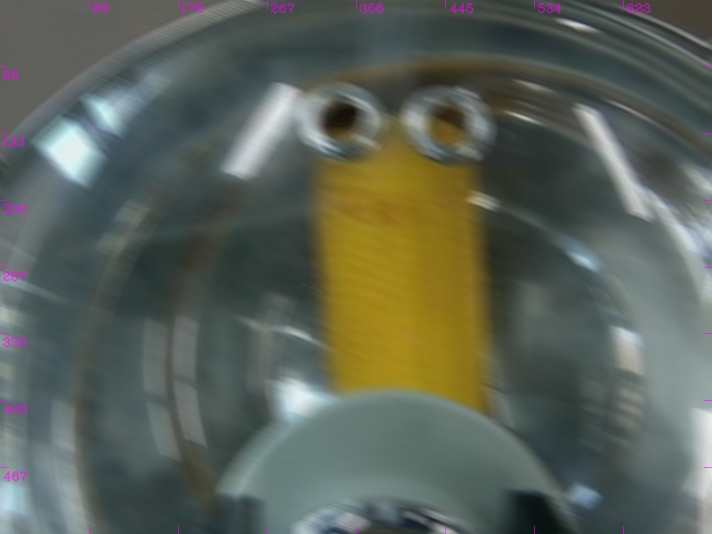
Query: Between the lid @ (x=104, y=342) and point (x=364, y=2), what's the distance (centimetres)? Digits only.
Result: 12.4
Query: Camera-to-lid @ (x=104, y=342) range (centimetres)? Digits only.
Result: 24.3
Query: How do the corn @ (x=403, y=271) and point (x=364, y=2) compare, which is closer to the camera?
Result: point (x=364, y=2)
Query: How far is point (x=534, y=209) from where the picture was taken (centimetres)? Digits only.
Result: 28.0
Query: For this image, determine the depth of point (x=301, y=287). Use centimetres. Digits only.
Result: 29.0
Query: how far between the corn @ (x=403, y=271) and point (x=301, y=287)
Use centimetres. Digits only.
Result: 6.3
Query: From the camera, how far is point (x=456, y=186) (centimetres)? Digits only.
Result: 24.0
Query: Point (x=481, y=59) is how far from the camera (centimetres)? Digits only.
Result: 21.6
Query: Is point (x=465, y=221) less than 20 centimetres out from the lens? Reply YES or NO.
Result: NO
